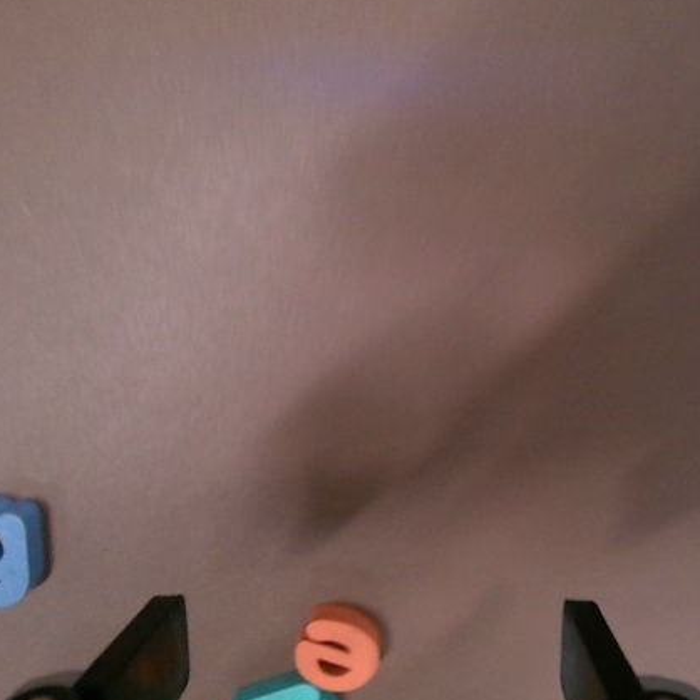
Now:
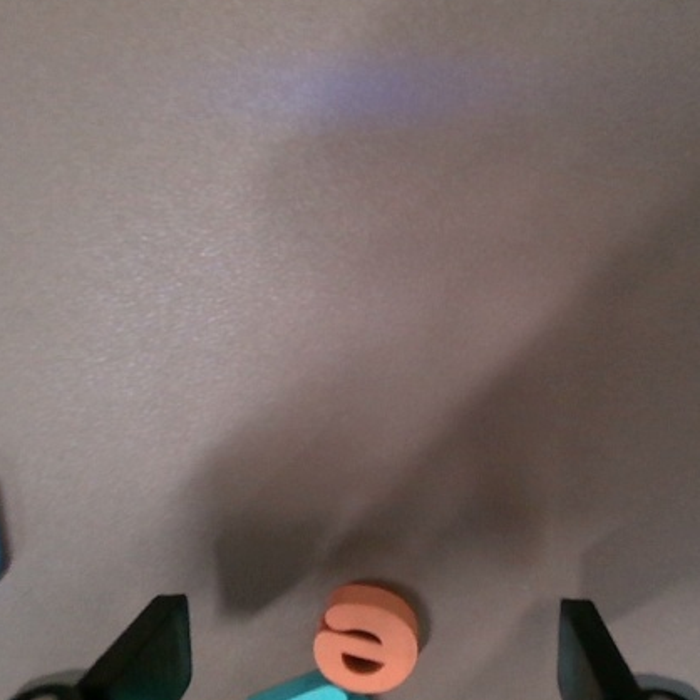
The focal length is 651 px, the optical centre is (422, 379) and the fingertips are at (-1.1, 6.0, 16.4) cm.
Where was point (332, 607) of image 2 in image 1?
[312, 621]
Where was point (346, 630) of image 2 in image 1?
[322, 641]
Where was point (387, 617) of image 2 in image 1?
[357, 632]
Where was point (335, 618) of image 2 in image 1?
[314, 631]
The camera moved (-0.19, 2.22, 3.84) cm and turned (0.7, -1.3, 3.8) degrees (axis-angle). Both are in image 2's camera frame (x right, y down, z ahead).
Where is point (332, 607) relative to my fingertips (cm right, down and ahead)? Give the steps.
Same point in image 1: (312, 621)
Lens distortion: small
With the camera's turn undone = (312, 621) rotated by (-0.7, 1.3, -3.8) degrees = (343, 636)
Shift in y = 636 - 607 = 29 px
Pixels from centre = 636 - 379 = 257 px
Depth = (focal length · move down - pixels from centre · move ahead) / shift = (651 · 2.22 - 257 · 3.84) / 29 = (1445.22 - 986.88) / 29 = 458.34 / 29 = 15.8 cm
Right of the camera = (x - centre x) · depth / focal length = (332 - 422) · 15.8 / 651 = -2.2 cm
Down from the camera = (y - centre y) · depth / focal length = (607 - 379) · 15.8 / 651 = 5.5 cm
Offset = (right, down, depth) - fingertips = (-2.2, 5.5, 15.8) - (-1.1, 6.0, 16.4) = (-1.1, -0.5, -0.6) cm
Between the fingers? yes
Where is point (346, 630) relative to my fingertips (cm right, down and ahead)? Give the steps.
Same point in image 1: (322, 641)
Lens distortion: small
With the camera's turn undone = (322, 641) rotated by (-0.7, 1.3, -3.8) degrees = (354, 655)
Shift in y = 655 - 630 = 25 px
Pixels from centre = 655 - 379 = 276 px
Depth = (focal length · move down - pixels from centre · move ahead) / shift = (651 · 2.22 - 276 · 3.84) / 25 = (1445.22 - 1059.84) / 25 = 385.38 / 25 = 15.4 cm
Right of the camera = (x - centre x) · depth / focal length = (346 - 422) · 15.4 / 651 = -1.8 cm
Down from the camera = (y - centre y) · depth / focal length = (630 - 379) · 15.4 / 651 = 5.9 cm
Offset = (right, down, depth) - fingertips = (-1.8, 5.9, 15.4) - (-1.1, 6.0, 16.4) = (-0.7, -0.1, -1.0) cm
Between the fingers? yes
